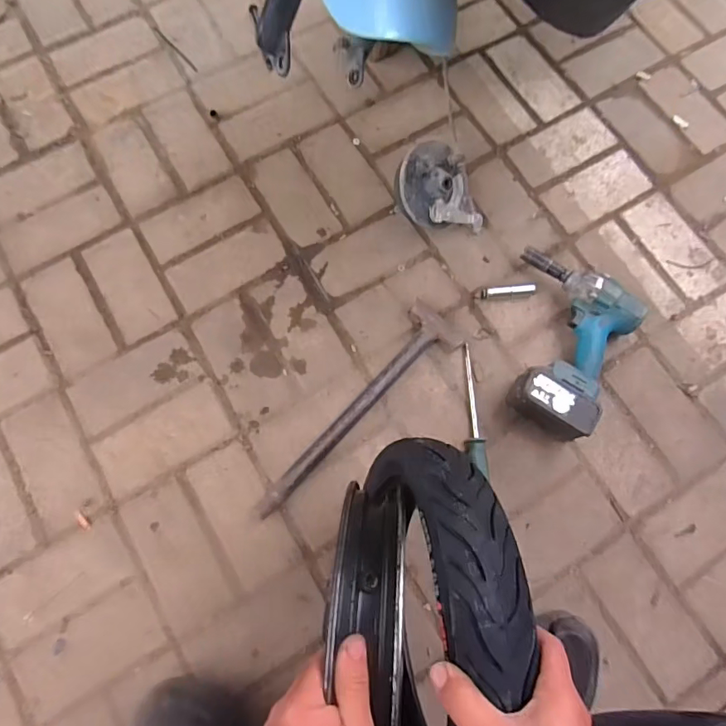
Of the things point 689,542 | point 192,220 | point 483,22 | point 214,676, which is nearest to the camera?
point 214,676

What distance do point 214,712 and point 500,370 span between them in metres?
0.58

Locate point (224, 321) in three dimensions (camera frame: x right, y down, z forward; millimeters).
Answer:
(-213, -63, 726)

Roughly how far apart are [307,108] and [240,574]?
74.8cm

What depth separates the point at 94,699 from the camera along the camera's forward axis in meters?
0.59

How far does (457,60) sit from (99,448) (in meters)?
0.88

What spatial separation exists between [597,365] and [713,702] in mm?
447

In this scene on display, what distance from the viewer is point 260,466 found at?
676 millimetres

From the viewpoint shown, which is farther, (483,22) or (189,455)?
(483,22)

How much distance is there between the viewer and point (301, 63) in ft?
2.77

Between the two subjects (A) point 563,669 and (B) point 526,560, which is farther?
(B) point 526,560

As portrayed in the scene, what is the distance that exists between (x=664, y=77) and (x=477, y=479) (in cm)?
87.3

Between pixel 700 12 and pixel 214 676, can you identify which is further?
pixel 700 12

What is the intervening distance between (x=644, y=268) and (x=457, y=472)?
56.6 centimetres

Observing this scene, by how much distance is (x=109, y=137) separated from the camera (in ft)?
2.63

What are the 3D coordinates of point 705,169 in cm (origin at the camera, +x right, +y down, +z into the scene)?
(58.0, -32.8, 80.1)

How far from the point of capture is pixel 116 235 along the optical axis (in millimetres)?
760

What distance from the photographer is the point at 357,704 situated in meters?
0.32

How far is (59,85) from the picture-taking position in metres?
0.82

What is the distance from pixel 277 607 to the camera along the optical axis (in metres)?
0.62

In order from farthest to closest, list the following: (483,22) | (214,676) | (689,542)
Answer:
(483,22)
(689,542)
(214,676)

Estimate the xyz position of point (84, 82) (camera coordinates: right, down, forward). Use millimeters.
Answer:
(-488, -491, 827)

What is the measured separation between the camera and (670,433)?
0.70m
